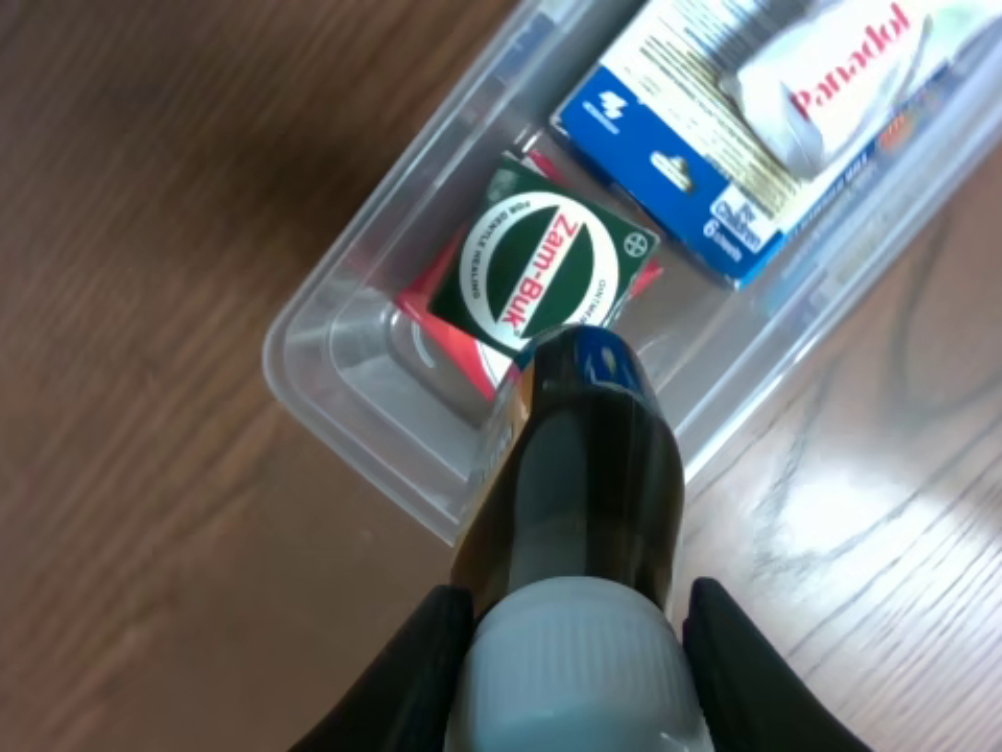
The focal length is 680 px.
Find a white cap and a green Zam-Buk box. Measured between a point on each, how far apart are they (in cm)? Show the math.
White cap: pixel (579, 677), depth ≈ 6.8 cm
Green Zam-Buk box: pixel (550, 260), depth ≈ 23.8 cm
Gap across the image ≈ 7.1 cm
Depth gap = 23.8 - 6.8 = 17.0 cm
Distance = √(gap across the image² + depth gap²) = √(7.1² + 17.0²) = 18.4 cm
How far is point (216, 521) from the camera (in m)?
0.32
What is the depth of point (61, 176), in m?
0.30
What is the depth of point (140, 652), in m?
0.33
